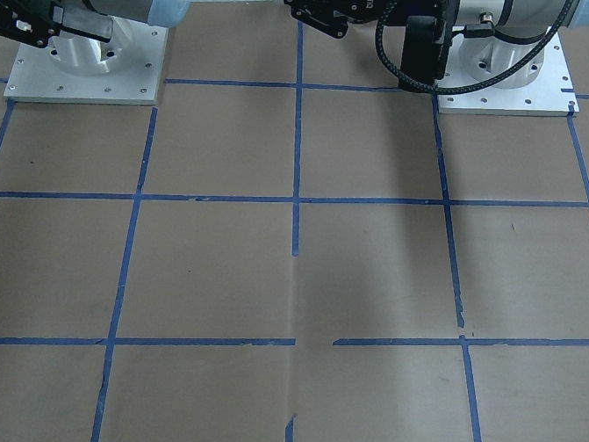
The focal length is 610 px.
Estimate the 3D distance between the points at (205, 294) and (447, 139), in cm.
48.3
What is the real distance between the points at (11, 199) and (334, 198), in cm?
50.0
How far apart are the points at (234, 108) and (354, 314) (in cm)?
43.0
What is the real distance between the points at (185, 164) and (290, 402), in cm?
43.3
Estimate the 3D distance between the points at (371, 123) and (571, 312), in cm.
44.9
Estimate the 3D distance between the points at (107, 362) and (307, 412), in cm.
28.0
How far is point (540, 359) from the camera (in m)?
0.859
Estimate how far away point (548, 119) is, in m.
1.083
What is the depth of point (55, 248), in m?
0.906
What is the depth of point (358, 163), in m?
1.013
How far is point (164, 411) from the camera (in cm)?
79.8
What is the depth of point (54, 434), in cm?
77.4
